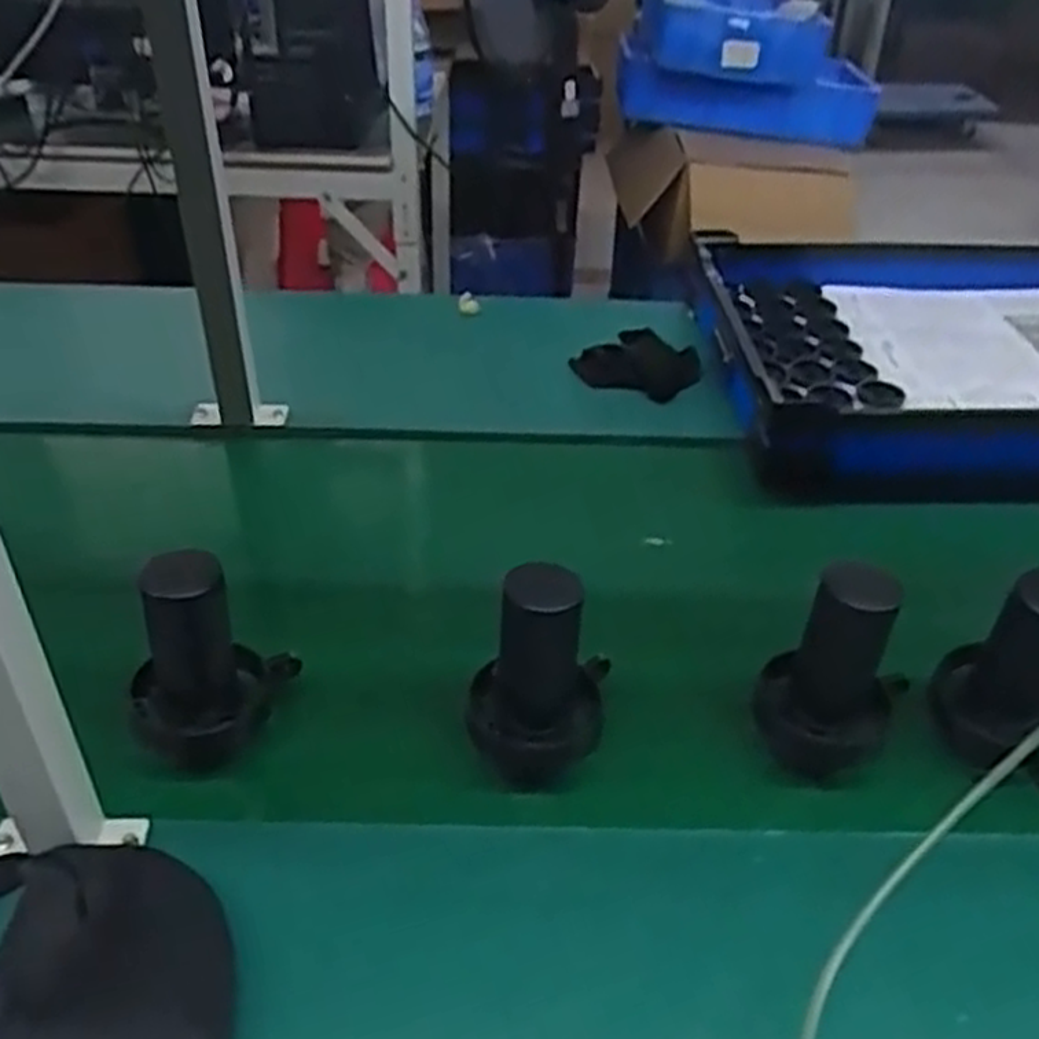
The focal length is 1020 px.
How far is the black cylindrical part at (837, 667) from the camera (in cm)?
74.3
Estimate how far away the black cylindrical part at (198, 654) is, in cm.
72.3
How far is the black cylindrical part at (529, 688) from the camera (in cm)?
72.2
